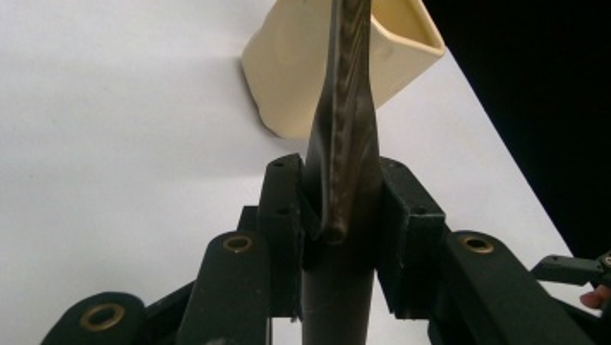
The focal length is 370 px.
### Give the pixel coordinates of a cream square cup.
[296, 71]

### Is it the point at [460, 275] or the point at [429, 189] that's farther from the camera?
the point at [429, 189]

